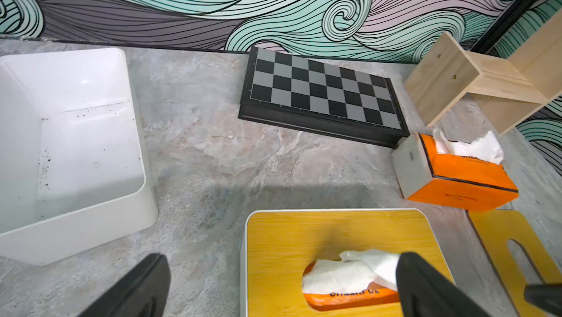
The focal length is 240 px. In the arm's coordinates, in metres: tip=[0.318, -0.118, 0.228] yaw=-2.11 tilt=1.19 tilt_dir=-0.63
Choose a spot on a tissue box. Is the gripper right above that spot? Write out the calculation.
Tissue box: pixel (450, 180)
Where the gripper would land: (243, 311)
Offset right in the picture ≈ 0.290 m
Offset up in the picture ≈ 0.151 m
Picture right, in the arm's axes = (cos(yaw), sin(yaw)) = (cos(-2.11), sin(-2.11)) = (-0.513, -0.858)
Picture up, in the arm's axes = (-sin(yaw), cos(yaw)) = (0.858, -0.513)
Move = offset right × picture right + offset up × picture up = 0.290 × (-0.513, -0.858) + 0.151 × (0.858, -0.513) = (-0.019, -0.326) m
Target = tip + move = (0.318, -0.118) + (-0.019, -0.326) = (0.299, -0.444) m
Length of the move = √((-0.019)² + (-0.326)²) = 0.327 m
Lined up (within 0.02 m)? 0.327 ≥ 0.02, so no
